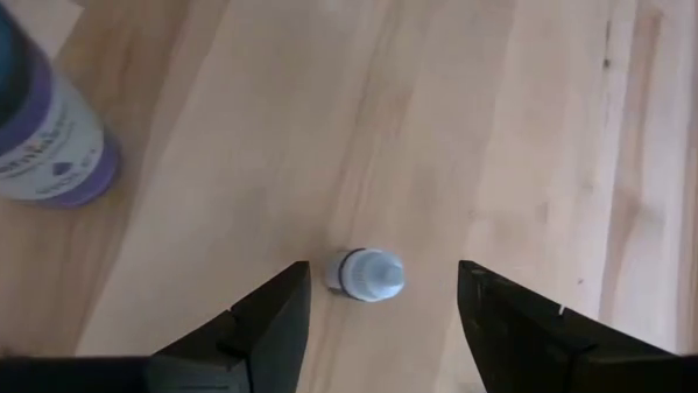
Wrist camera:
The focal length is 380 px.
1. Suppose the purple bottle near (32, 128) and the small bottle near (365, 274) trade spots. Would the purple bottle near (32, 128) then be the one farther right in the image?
yes
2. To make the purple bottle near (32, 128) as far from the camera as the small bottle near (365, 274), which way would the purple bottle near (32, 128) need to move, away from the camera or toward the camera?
away from the camera
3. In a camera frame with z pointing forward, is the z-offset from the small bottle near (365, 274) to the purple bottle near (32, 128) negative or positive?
negative
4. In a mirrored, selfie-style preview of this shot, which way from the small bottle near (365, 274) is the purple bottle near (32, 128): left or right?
right
